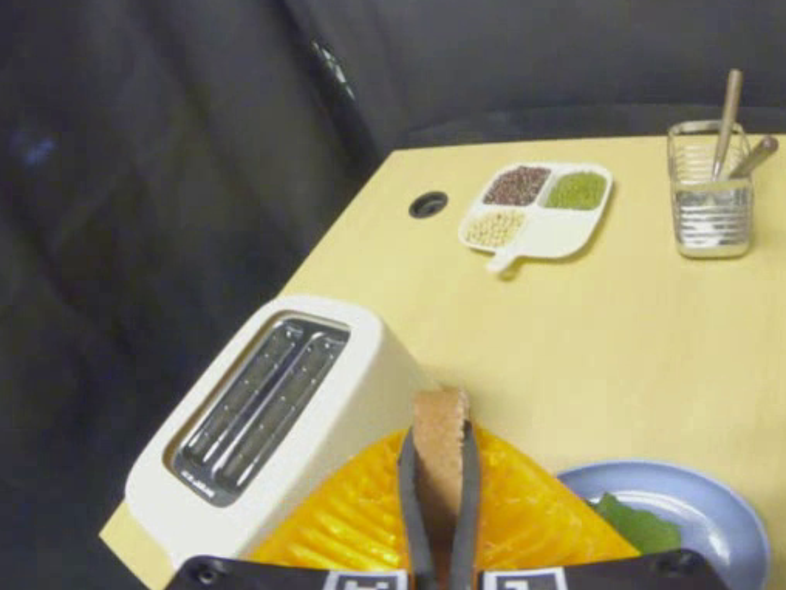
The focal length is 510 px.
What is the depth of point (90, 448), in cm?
54.7
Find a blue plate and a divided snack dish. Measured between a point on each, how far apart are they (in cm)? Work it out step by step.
Blue plate: at (656, 487), depth ≈ 27.5 cm
Divided snack dish: at (512, 228), depth ≈ 54.7 cm
Difference in the image plane ≈ 21.0 cm
Depth difference = 54.7 − 27.5 = 27.2 cm
Straight-line distance = √(difference in the image plane² + depth difference²) = √(21.0² + 27.2²) = 34.4 cm
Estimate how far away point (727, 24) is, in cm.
53.7
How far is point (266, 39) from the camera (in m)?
0.75
